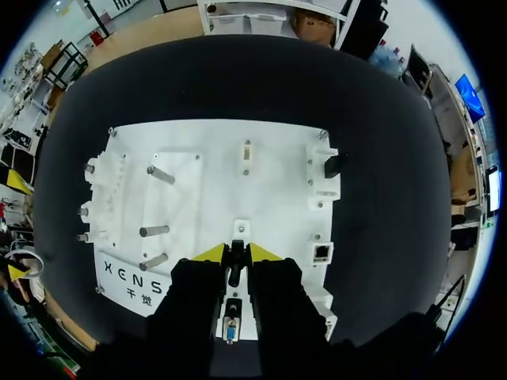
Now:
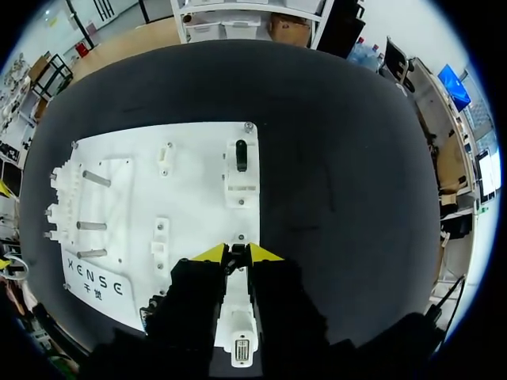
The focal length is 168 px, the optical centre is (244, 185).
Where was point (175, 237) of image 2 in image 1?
[256, 239]
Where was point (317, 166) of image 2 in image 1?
[372, 175]
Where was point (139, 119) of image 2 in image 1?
[199, 110]
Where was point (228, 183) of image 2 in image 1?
[316, 188]
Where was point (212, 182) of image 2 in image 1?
[294, 185]
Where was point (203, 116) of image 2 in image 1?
[276, 117]
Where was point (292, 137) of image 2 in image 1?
[354, 147]
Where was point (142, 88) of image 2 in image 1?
[197, 77]
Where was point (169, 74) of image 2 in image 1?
[226, 65]
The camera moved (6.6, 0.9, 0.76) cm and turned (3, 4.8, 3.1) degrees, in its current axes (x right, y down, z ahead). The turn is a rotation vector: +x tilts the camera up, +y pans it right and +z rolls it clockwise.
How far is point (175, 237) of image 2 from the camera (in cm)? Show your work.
Match in image 1: (256, 239)
Lens distortion: too large to triangulate
Estimated depth: about 14.3 cm
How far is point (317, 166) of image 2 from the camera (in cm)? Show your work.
Match in image 1: (372, 175)
Lens distortion: too large to triangulate
Estimated depth: about 17.3 cm
